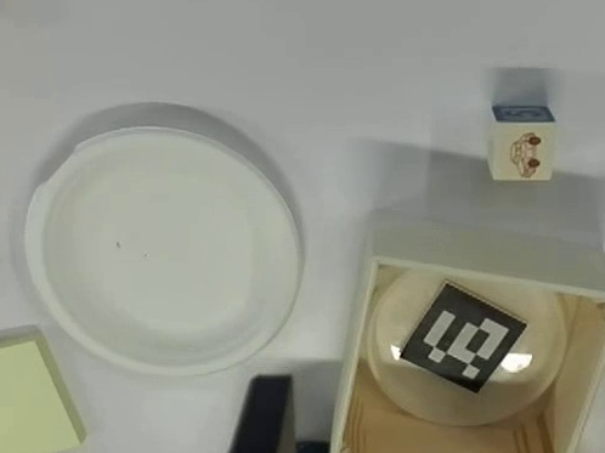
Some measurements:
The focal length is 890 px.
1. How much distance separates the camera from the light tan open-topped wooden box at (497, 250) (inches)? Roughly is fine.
about 19 in
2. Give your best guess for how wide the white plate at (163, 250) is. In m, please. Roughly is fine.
about 0.15 m
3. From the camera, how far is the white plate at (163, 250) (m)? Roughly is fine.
about 0.51 m
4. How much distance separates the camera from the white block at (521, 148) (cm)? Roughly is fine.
about 45 cm
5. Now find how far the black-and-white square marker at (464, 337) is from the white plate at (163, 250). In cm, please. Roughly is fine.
about 18 cm
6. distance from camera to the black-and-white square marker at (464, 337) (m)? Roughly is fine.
about 0.52 m
